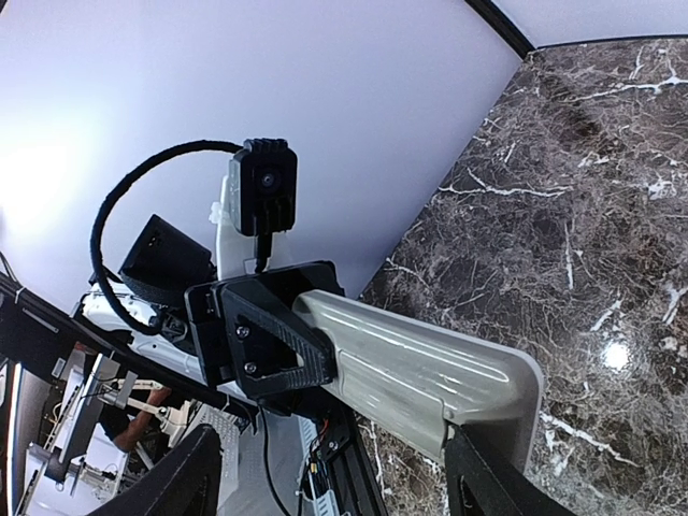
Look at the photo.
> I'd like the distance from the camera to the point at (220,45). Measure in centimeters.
53.4 centimeters.
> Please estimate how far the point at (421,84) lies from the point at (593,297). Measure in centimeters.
49.8 centimeters.
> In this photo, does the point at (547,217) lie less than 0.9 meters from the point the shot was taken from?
Yep.
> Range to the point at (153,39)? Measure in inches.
19.8 inches.
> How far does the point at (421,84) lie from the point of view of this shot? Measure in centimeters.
62.1 centimeters.
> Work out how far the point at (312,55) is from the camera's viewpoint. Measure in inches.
22.5 inches.
